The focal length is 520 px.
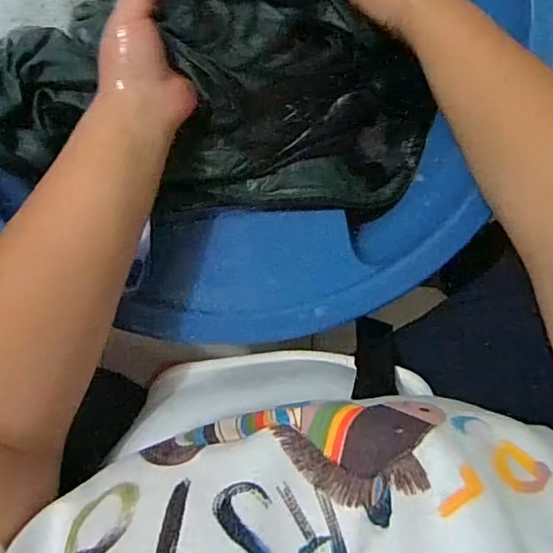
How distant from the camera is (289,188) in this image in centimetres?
40.7

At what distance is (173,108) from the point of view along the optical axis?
332 mm

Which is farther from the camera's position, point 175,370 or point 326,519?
point 175,370

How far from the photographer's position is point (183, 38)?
1.074ft

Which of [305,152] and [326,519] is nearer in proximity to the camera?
[326,519]

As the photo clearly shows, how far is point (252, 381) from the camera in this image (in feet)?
1.224

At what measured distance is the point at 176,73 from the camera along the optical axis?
1.086 feet

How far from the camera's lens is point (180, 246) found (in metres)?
0.398

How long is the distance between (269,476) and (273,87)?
263mm

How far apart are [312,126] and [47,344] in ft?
0.809

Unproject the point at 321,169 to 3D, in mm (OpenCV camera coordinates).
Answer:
(33, -90, 406)

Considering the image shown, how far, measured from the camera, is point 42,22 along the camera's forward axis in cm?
38.1

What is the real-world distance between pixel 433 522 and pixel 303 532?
0.052 m

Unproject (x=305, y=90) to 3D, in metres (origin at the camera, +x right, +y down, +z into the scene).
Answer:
(0.021, -0.148, 0.384)

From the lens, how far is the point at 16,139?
0.361 m

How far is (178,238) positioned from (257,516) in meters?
0.221

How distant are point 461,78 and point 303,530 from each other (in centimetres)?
28.1

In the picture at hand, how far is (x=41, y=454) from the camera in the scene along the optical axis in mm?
273

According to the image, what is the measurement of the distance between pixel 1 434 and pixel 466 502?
0.673 ft

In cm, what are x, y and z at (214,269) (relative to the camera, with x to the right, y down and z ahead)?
(-5.0, -1.1, 40.0)
